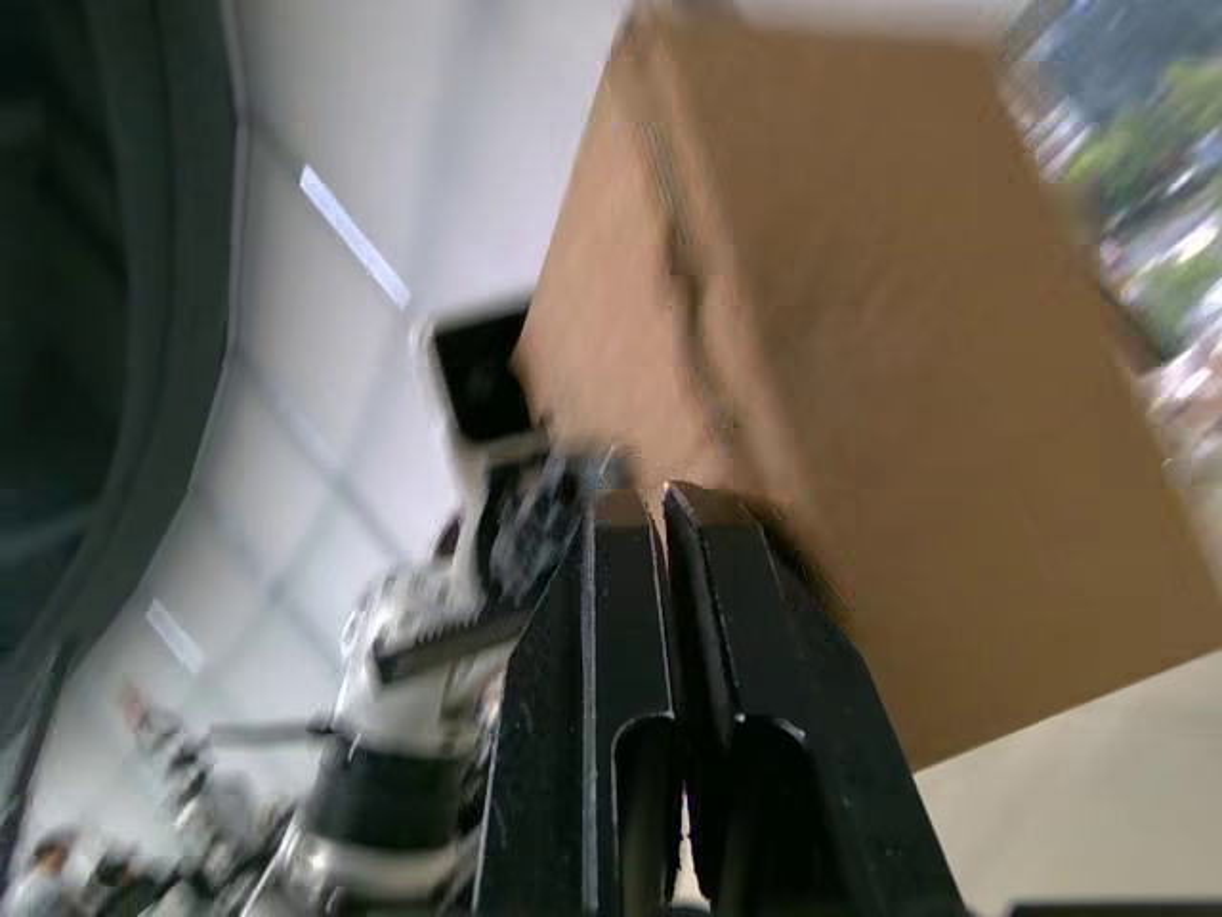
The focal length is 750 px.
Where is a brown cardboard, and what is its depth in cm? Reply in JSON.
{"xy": [816, 295], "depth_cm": 9.5}
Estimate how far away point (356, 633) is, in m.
0.30
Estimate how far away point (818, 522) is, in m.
0.09
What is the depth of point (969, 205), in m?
0.10
